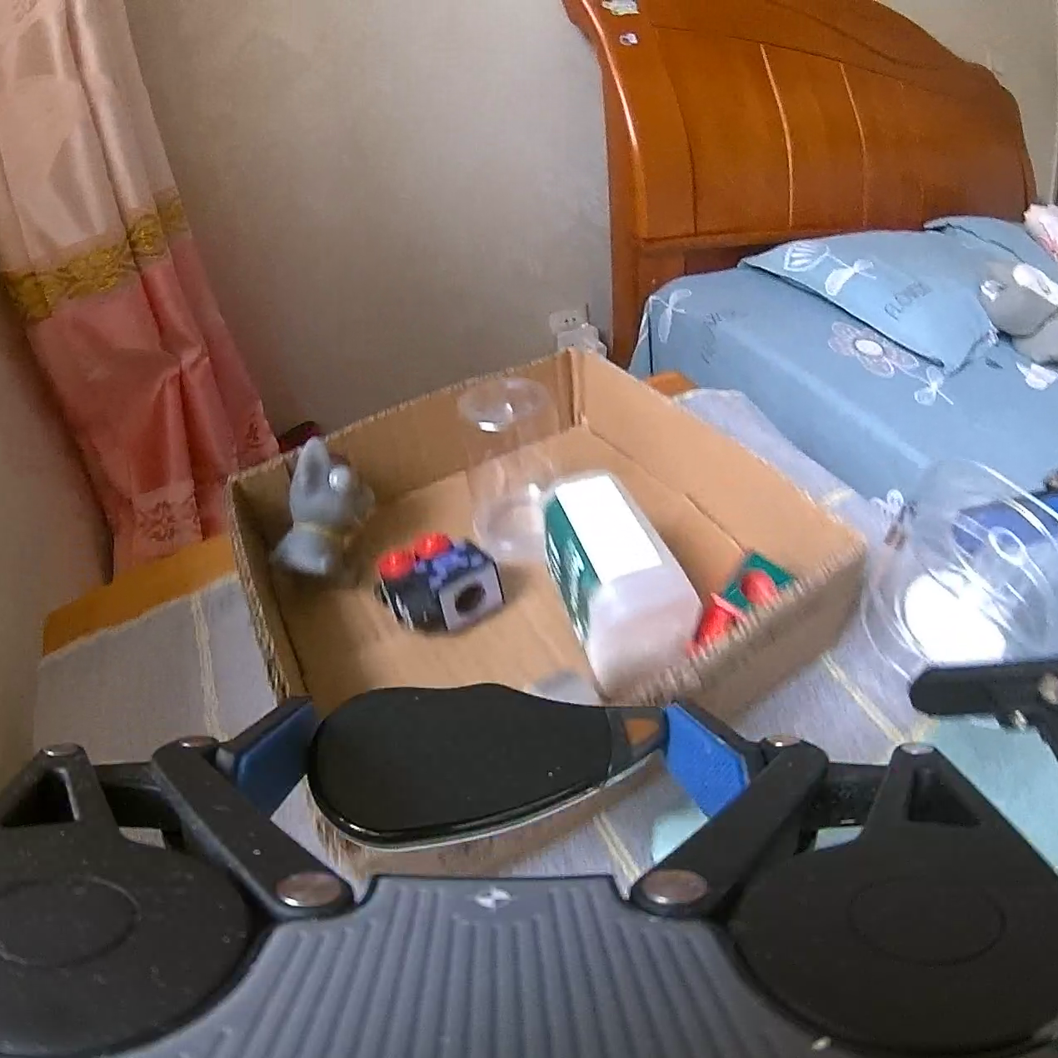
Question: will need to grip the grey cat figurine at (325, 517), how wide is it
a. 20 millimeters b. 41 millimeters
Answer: b

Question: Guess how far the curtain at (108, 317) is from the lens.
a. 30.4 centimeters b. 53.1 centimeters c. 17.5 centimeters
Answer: b

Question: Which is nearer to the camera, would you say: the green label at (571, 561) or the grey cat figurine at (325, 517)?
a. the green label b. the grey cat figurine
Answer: a

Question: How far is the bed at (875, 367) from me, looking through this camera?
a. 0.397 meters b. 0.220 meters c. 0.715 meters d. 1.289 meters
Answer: c

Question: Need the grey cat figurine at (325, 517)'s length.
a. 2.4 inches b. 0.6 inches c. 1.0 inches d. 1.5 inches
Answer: a

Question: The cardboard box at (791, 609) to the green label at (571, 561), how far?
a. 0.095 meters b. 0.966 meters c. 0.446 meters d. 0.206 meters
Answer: a

